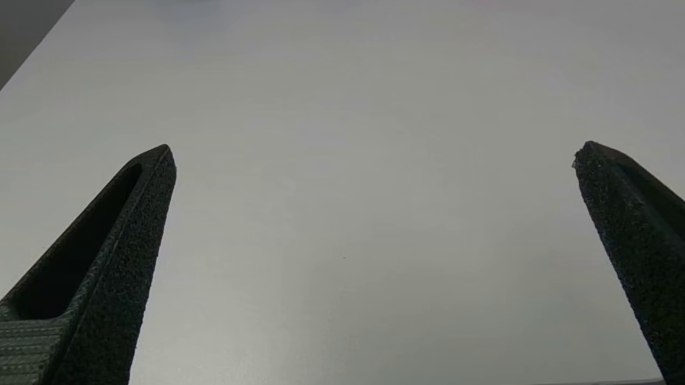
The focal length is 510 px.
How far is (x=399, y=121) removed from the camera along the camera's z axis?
331 mm

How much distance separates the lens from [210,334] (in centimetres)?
23.8

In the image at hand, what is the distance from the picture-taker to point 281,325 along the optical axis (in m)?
0.238

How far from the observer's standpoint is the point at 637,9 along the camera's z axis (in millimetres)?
403

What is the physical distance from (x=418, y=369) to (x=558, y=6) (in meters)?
0.336

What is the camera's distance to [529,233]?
261mm

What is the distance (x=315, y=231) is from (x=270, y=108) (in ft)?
0.382

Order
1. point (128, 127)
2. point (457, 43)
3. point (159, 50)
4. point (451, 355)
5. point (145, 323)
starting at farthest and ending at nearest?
point (159, 50), point (457, 43), point (128, 127), point (145, 323), point (451, 355)

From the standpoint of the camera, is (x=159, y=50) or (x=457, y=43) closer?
(x=457, y=43)

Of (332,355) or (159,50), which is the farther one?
(159,50)

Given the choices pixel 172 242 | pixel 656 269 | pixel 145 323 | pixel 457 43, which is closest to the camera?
pixel 656 269

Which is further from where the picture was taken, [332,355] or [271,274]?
[271,274]

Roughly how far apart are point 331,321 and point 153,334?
8.3cm

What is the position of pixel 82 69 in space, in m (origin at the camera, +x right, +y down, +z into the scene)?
(-0.212, -0.101, 0.411)

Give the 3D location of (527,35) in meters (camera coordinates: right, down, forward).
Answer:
(0.143, -0.122, 0.389)

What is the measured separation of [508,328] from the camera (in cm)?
22.7

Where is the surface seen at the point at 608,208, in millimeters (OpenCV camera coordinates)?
(56, 3, 108)

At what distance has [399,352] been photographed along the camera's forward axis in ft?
0.734

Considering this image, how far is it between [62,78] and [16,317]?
38.8 cm

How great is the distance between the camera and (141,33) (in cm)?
44.4

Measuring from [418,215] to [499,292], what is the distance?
5.9 cm

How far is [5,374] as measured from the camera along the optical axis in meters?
0.067

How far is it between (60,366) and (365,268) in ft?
0.629
